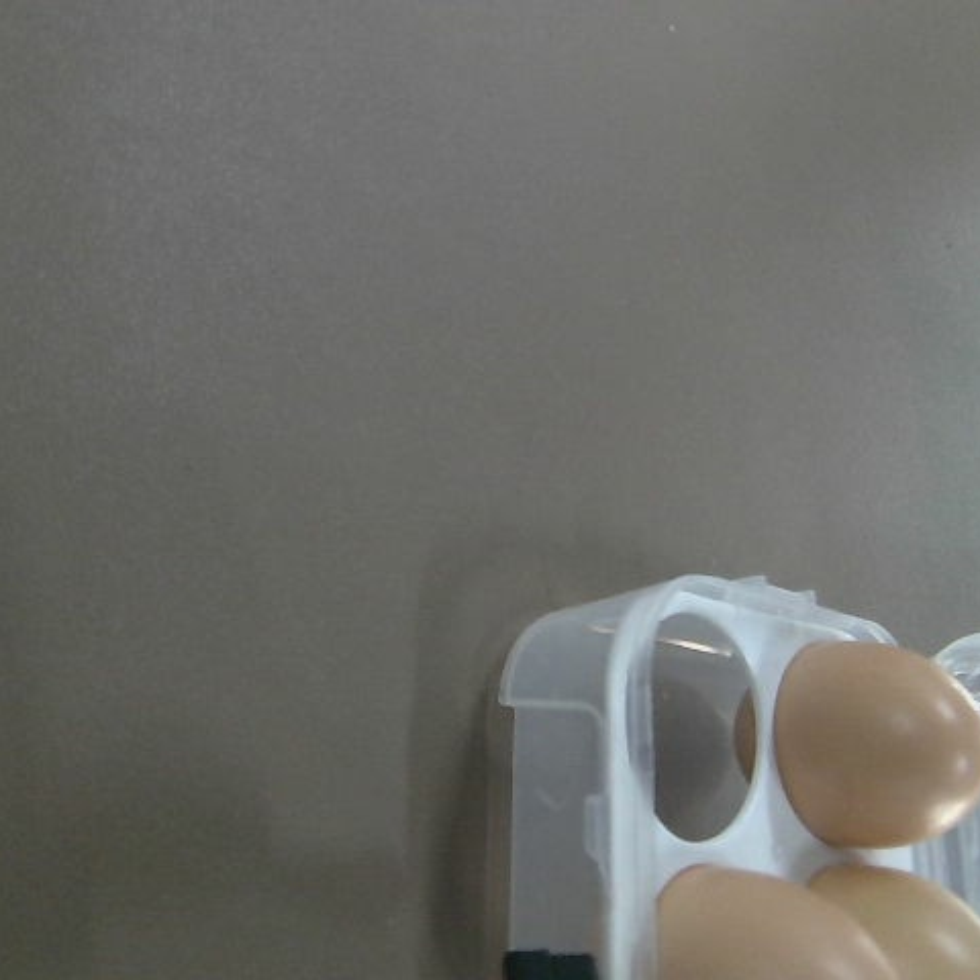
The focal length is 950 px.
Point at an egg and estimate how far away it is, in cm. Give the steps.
Location: (731, 923)
Endpoints: (658, 922), (858, 922)
Span in the image = 858 - 658 = 200 px
Actual span ≈ 3.4 cm
Depth = focal length * actual span / span in the image = 950 * 3.4 / 200 = 16.1 cm
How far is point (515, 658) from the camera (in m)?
0.200
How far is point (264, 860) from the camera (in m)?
0.159
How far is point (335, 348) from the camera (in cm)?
19.2
